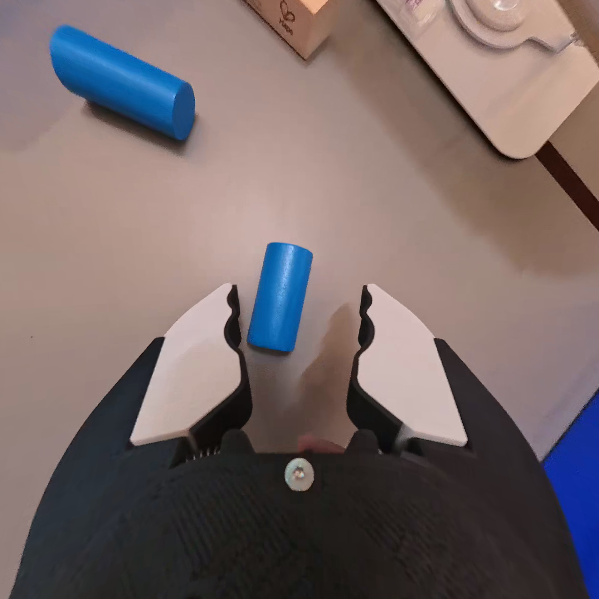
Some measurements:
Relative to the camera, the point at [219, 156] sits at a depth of 17 cm.
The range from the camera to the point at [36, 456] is 14 cm.
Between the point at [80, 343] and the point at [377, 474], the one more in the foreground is the point at [377, 474].
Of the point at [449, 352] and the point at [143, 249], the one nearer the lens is the point at [449, 352].
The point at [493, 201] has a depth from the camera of 20 cm.
